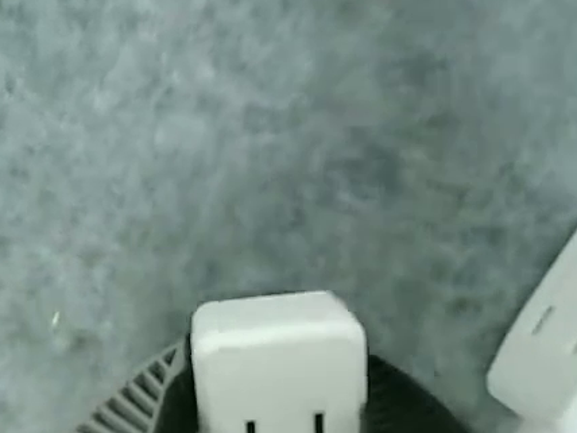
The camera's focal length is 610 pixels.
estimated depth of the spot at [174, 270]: 12.5 centimetres
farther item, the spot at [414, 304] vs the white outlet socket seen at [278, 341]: the spot at [414, 304]
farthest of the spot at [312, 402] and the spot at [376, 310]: the spot at [376, 310]
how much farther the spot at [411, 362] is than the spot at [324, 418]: 3.2 centimetres
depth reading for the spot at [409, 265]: 13.7 centimetres
